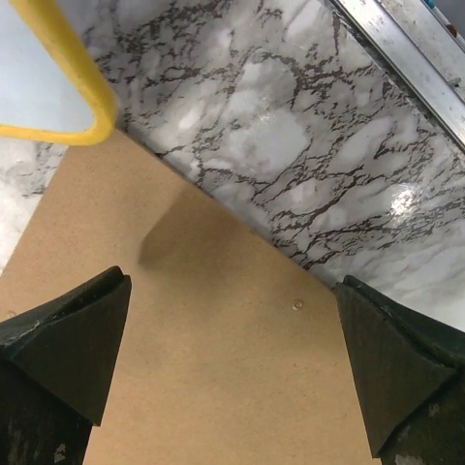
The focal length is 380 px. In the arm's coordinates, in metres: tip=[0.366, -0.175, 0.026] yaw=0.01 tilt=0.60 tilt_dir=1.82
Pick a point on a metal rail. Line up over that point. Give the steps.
Metal rail: pixel (455, 107)
Spot straight below the gripper: (237, 271)
Offset right in the image ≈ 0.079 m
Offset up in the image ≈ 0.065 m
Image right, in the arm's axes = (cos(yaw), sin(yaw)) = (cos(0.01), sin(0.01)) = (1.000, 0.010)
Image up, in the arm's axes = (-sin(yaw), cos(yaw)) = (-0.010, 1.000)
Move = offset right × image right + offset up × image up = 0.079 × (1.000, 0.010) + 0.065 × (-0.010, 1.000) = (0.078, 0.066) m
Target = tip + move = (0.366, -0.175) + (0.078, 0.066) = (0.444, -0.109) m
Distance to move = √(0.078² + 0.066²) = 0.102 m
Lined up already (within 0.02 m)? 0.102 ≥ 0.02, so no
